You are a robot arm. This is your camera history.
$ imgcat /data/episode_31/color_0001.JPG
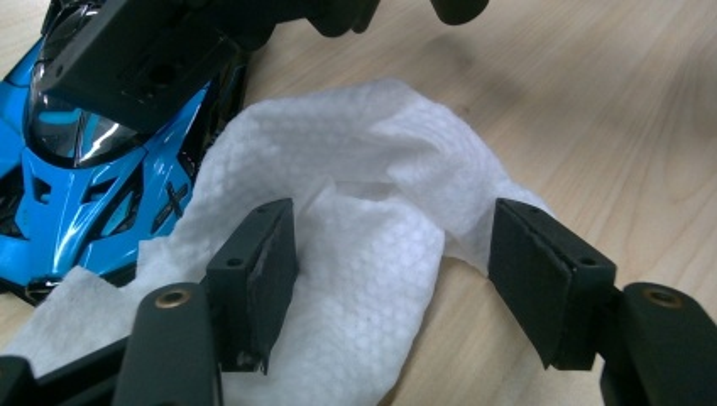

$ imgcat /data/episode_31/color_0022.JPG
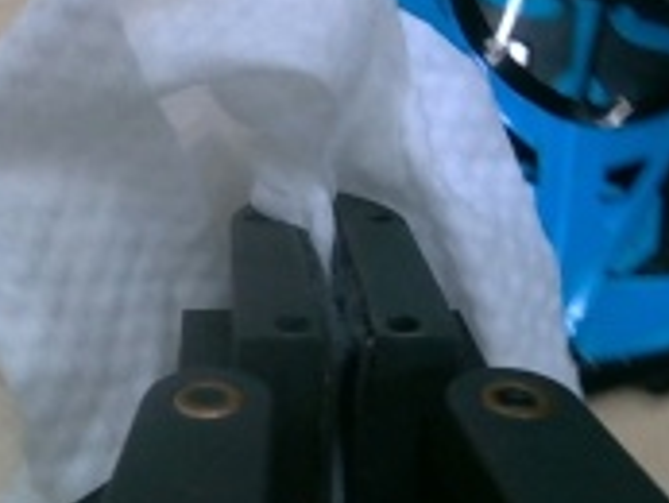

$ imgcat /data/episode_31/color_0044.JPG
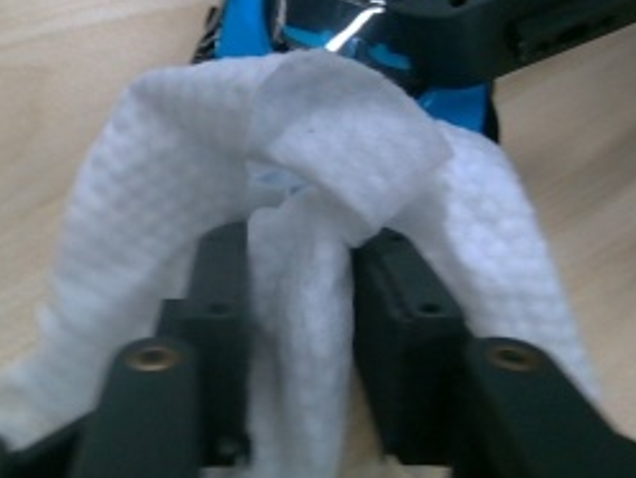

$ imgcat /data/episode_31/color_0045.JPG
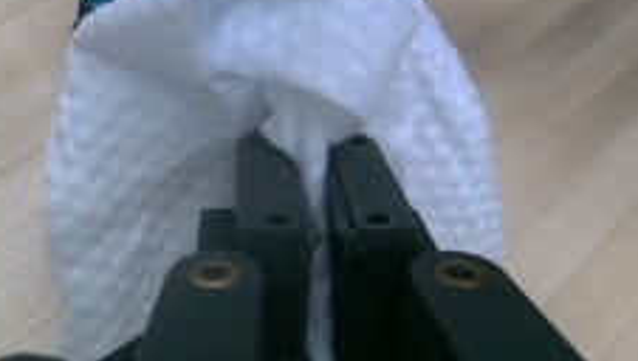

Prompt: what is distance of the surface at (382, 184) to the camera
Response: 8.1 cm

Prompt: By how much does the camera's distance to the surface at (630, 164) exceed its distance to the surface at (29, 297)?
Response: 6.4 cm

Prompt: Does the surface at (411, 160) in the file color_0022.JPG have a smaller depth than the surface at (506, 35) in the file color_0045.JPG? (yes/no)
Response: yes

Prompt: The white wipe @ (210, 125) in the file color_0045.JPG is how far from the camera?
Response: 9.0 cm

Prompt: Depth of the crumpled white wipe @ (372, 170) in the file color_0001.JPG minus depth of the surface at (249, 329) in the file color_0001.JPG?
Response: 3.4 cm

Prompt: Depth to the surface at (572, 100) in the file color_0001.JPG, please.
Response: 15.8 cm

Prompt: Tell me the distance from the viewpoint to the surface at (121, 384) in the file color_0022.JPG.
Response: 8.8 cm

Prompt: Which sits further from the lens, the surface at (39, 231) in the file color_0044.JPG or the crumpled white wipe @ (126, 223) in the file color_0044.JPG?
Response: the surface at (39, 231) in the file color_0044.JPG

